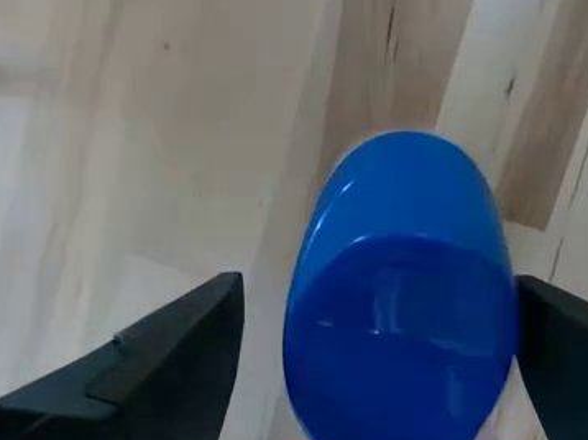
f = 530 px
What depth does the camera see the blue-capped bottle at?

88 mm

